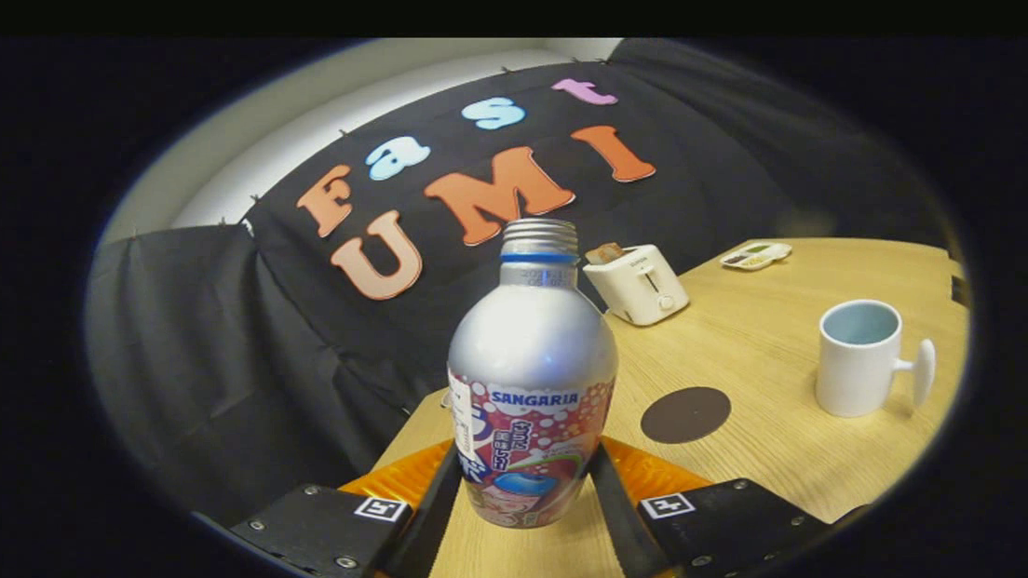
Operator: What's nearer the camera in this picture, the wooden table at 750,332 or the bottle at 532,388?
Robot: The bottle is nearer.
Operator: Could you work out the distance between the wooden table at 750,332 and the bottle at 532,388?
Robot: The distance is about 14.2in.
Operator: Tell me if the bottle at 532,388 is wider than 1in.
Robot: Yes
